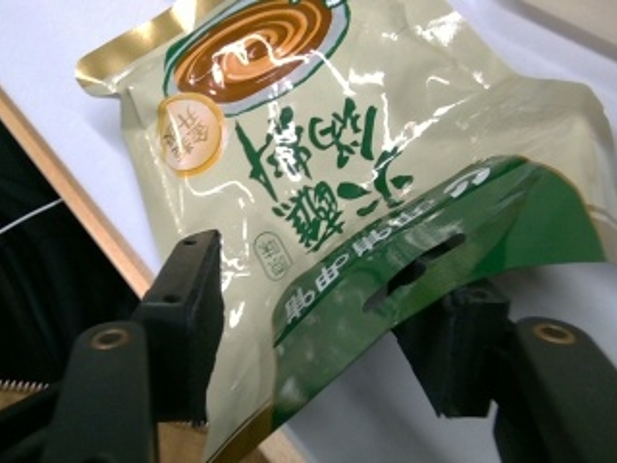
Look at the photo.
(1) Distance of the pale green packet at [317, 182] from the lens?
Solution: 143 millimetres
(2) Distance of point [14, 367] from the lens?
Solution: 202 millimetres
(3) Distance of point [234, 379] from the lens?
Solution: 115 millimetres
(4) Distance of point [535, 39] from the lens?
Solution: 142 millimetres
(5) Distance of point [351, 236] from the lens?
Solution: 135 millimetres
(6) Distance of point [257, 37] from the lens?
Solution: 145 millimetres
